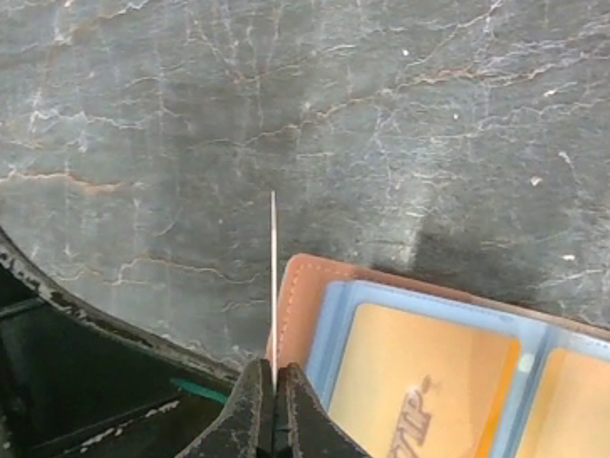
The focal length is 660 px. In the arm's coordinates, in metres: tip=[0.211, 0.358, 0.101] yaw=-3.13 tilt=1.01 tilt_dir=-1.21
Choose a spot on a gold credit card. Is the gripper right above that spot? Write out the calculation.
Gold credit card: at (423, 385)
Going straight down, the gripper lands at: (381, 362)
Error right in the image ~ 0.014 m
Error up in the image ~ -0.007 m
Image right, in the arm's axes = (cos(yaw), sin(yaw)) = (cos(-3.13), sin(-3.13)) = (-1.000, -0.012)
Image up, in the arm's axes = (-sin(yaw), cos(yaw)) = (0.012, -1.000)
Move = error right * image right + error up * image up = 0.014 * (-1.000, -0.012) + (-0.007) * (0.012, -1.000) = (-0.014, 0.007) m
Target = tip + move = (0.211, 0.358) + (-0.014, 0.007) = (0.197, 0.365) m
Length of the move = sqrt((-0.014)**2 + 0.007**2) = 0.016 m
Lined up (within 0.02 m)? 0.016 < 0.02, so yes
